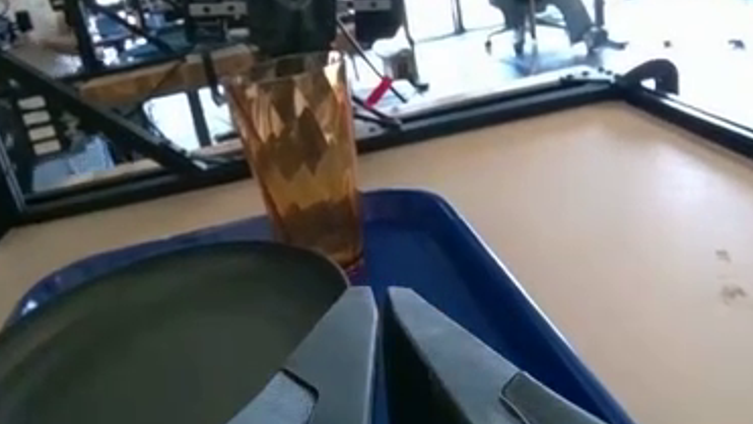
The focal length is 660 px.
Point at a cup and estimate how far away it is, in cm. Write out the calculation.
Location: (287, 100)
Edge pixels: (253, 170), (356, 157)
Size in the image = √((356 − 253)² + (170 − 157)²) = 104 px
Actual size ≈ 7.5 cm
Depth = focal length × actual size / size in the image = 660 × 7.5 / 104 = 47.6 cm
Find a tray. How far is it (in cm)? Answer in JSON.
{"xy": [427, 254], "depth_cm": 51.2}
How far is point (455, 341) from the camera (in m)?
0.08
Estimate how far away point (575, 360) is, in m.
0.34
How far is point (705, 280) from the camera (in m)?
0.41
